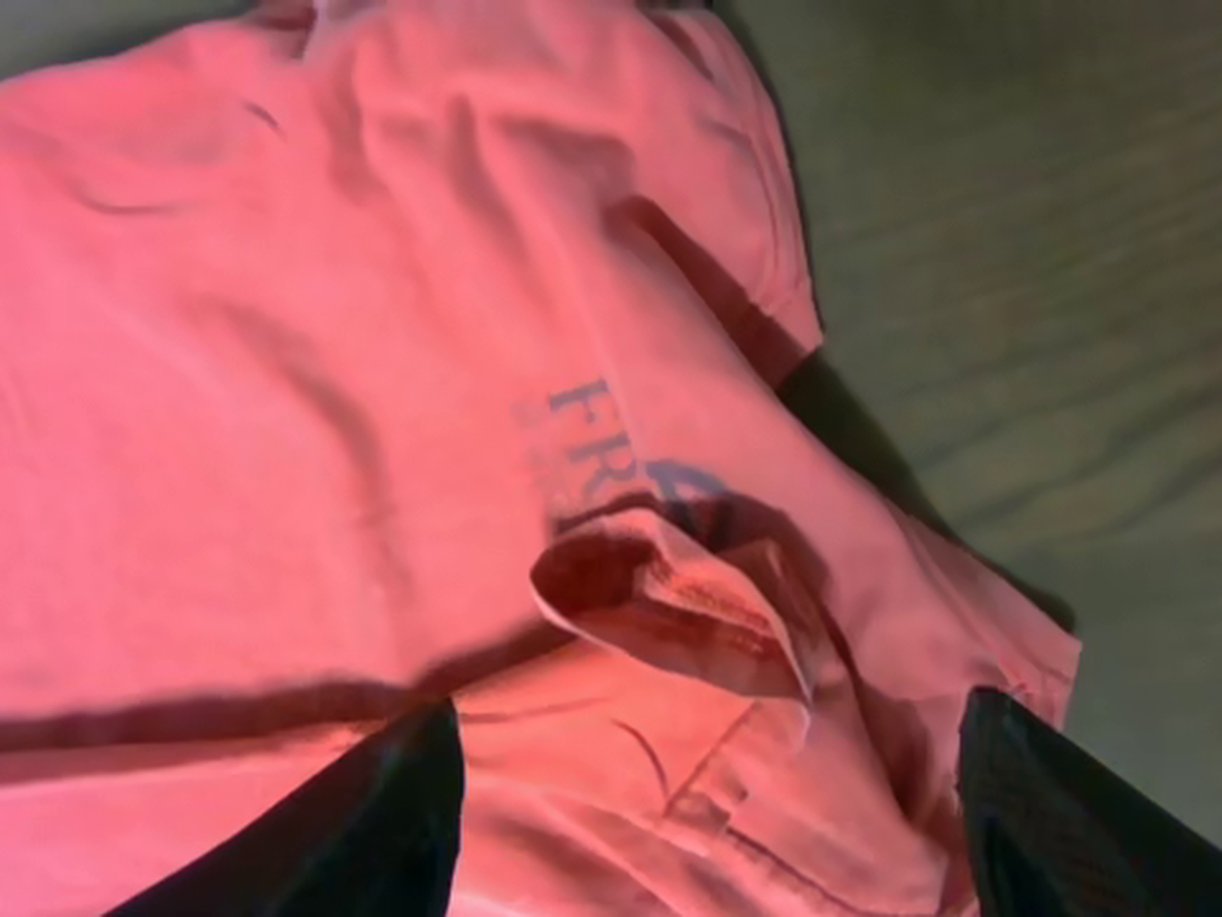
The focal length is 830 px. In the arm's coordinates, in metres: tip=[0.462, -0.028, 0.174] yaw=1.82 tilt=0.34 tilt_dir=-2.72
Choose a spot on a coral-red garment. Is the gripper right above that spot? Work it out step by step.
Coral-red garment: pixel (360, 327)
Spot straight below the gripper: (740, 509)
Offset right in the image: about -0.129 m
Offset up in the image: about 0.060 m
Image right, in the arm's axes = (cos(yaw), sin(yaw)) = (cos(1.82), sin(1.82)) = (-0.247, 0.969)
Image up, in the arm's axes = (-sin(yaw), cos(yaw)) = (-0.969, -0.247)
Move = offset right * image right + offset up * image up = -0.129 * (-0.247, 0.969) + 0.060 * (-0.969, -0.247) = (-0.026, -0.140) m
Goal = tip + move = (0.462, -0.028) + (-0.026, -0.140) = (0.436, -0.168) m
Distance to move = sqrt((-0.026)^2 + (-0.140)^2) = 0.142 m
Lined up (within 0.02 m)? 0.142 >= 0.02, so no
